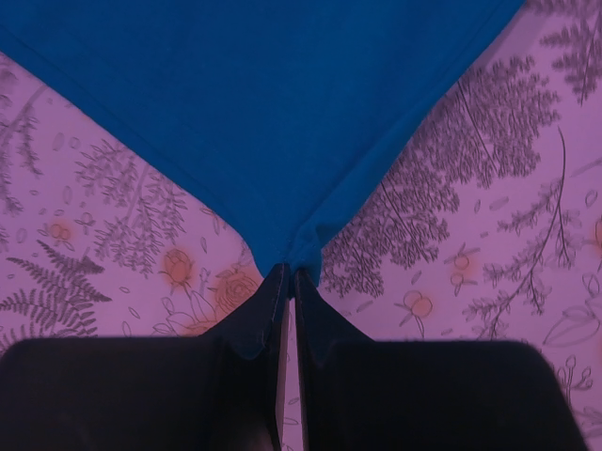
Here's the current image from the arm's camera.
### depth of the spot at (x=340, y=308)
Roughly 19.8 cm from the viewpoint.

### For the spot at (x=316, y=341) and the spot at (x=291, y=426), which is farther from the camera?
The spot at (x=291, y=426) is further away.

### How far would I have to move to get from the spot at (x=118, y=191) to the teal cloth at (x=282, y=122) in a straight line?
Somewhere around 10.6 cm.

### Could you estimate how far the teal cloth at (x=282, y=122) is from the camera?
The camera is 19.2 cm from the teal cloth at (x=282, y=122).

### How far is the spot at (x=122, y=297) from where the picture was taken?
22.4 cm.

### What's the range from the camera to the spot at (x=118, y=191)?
The depth is 21.6 cm.

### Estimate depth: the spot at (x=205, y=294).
It's about 21.3 cm away.

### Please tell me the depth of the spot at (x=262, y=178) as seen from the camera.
Depth: 19.9 cm.

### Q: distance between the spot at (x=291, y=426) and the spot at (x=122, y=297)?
16.2 cm or so.

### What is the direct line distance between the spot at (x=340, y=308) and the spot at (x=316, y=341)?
Looks like 12.7 cm.

